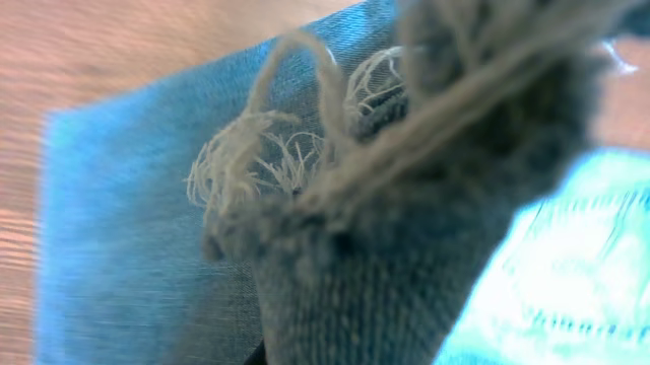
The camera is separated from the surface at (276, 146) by 0.271 meters.
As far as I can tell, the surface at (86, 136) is 0.251 meters from the camera.
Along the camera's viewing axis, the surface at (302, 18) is 0.260 meters out.
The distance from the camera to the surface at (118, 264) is 0.267 meters.
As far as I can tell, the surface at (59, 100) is 0.244 meters from the camera.
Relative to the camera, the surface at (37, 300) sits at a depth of 0.257 meters.
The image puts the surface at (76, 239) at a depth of 0.259 meters.
